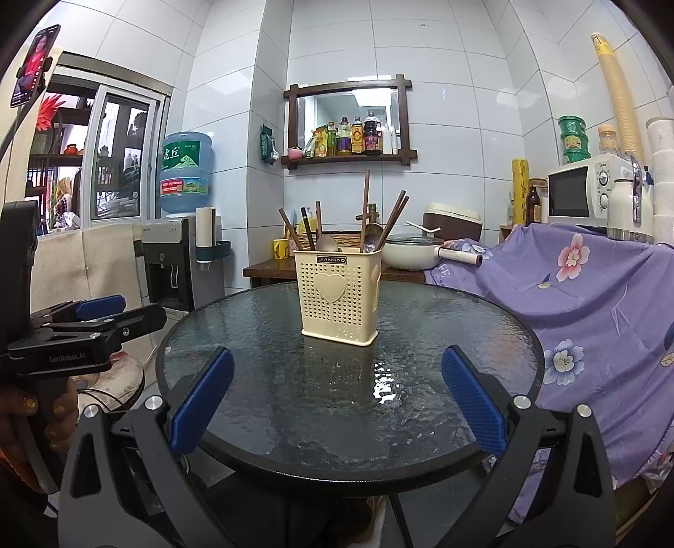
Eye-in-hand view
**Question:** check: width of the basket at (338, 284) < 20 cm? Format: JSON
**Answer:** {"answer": true}

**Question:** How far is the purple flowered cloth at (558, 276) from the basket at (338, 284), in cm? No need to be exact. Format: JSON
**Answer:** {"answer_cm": 75}

